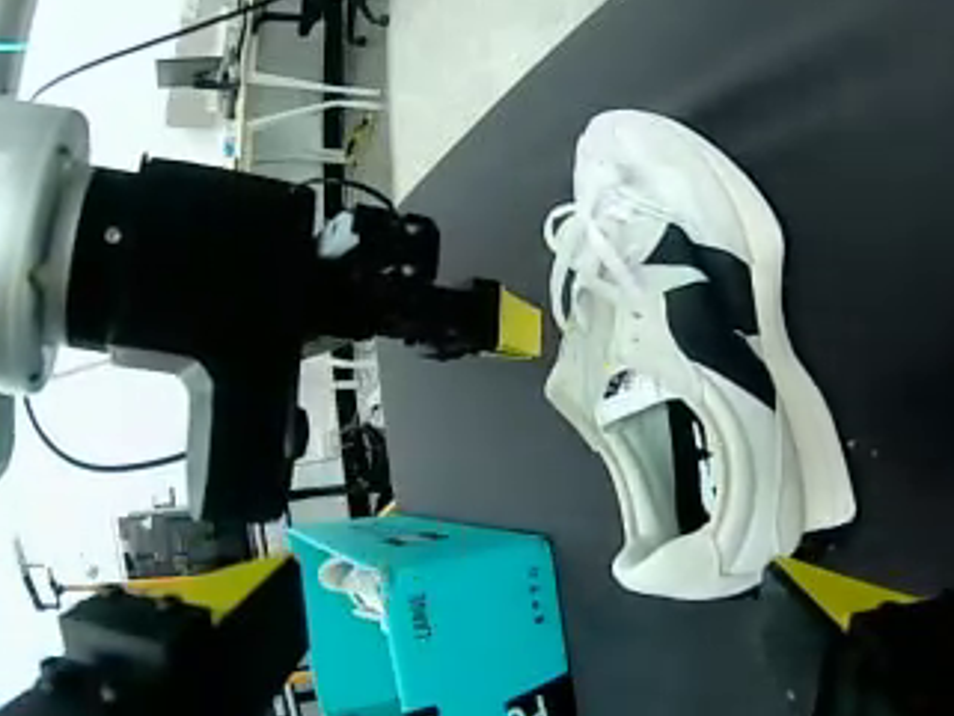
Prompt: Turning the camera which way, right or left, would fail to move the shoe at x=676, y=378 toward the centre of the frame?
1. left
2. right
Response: 1. left

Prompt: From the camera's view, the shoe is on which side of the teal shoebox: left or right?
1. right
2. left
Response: 1. right

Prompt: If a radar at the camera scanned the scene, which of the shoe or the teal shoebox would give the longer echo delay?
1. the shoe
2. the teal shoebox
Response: 2. the teal shoebox

